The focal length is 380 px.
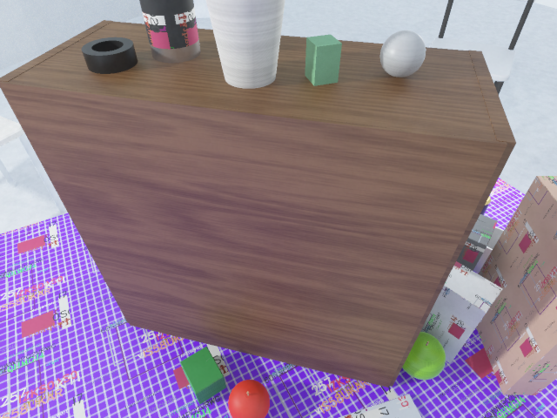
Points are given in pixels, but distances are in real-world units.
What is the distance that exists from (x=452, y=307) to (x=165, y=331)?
19.20 inches

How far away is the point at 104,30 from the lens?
48.8cm

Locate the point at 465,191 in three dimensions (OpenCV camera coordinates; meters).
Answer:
(0.164, -0.016, 0.331)

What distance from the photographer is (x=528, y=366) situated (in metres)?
0.546

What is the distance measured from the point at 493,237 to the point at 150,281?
674 millimetres

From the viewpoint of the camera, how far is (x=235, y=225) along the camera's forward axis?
1.435ft

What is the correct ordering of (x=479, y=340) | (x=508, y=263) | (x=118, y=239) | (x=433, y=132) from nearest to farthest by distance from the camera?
(x=433, y=132) < (x=118, y=239) < (x=508, y=263) < (x=479, y=340)

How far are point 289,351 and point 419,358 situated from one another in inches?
8.11

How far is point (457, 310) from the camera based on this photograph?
57.2 centimetres

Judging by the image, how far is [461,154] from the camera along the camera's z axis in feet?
1.010

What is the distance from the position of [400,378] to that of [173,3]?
0.632 m

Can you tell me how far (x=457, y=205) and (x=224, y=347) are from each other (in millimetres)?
486

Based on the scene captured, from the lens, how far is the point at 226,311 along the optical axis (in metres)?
0.578

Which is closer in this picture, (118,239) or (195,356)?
(118,239)

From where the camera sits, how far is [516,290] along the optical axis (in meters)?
0.576

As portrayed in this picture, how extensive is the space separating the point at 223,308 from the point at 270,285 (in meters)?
0.116

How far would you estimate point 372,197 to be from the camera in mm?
360

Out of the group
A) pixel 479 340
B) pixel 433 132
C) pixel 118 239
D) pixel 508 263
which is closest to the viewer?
pixel 433 132

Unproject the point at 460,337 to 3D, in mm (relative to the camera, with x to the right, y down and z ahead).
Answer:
(289, 203, 596)

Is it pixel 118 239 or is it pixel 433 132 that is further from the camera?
pixel 118 239

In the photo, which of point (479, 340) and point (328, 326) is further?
point (479, 340)

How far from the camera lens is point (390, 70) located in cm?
36.8

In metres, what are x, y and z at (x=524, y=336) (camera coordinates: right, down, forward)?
(0.364, 0.189, 0.557)
